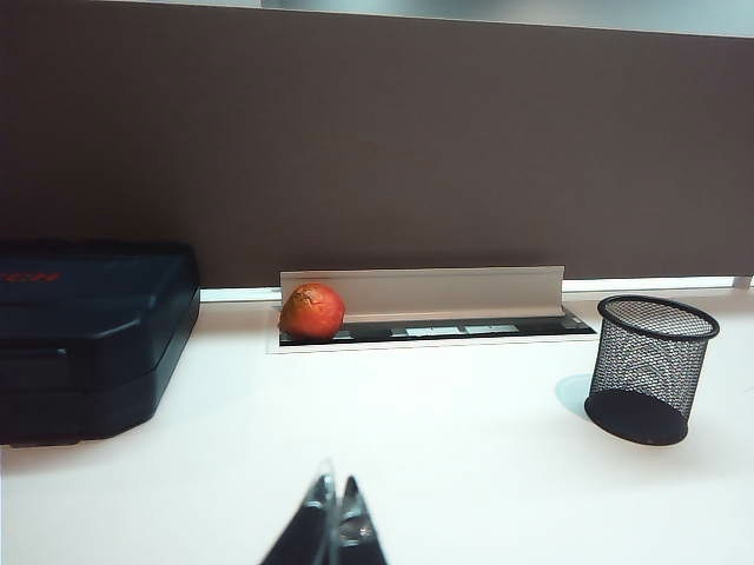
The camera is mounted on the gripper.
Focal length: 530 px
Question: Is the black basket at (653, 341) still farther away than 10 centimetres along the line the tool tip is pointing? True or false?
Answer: true

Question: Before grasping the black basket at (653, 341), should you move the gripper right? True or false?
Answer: true

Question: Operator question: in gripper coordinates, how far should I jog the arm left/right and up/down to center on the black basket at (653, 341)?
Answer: 20.9 centimetres to the right; 15.8 centimetres down

